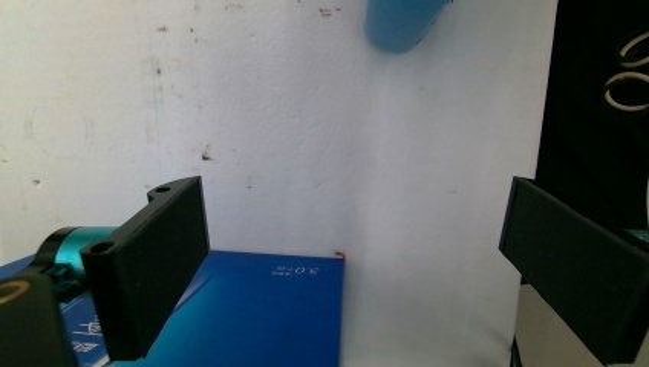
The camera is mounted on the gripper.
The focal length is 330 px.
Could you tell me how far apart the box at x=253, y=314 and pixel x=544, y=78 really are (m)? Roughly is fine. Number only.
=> 0.26
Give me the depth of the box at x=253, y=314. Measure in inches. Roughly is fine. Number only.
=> 8
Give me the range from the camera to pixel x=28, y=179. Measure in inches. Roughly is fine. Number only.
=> 11
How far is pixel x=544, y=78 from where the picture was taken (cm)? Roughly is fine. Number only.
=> 24
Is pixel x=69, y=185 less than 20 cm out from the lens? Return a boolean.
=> False
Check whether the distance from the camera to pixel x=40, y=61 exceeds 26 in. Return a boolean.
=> False
